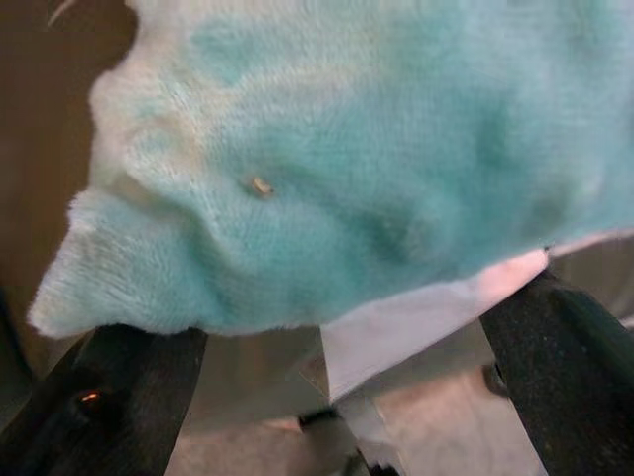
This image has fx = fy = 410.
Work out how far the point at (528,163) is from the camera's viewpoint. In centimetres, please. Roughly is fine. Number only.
6
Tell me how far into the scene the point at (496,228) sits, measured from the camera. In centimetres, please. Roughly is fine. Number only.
7
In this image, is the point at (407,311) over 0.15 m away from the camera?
no
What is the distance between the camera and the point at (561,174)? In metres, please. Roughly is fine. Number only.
0.06
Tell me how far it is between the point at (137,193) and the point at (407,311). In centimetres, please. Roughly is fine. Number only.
5
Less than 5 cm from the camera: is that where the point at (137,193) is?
no
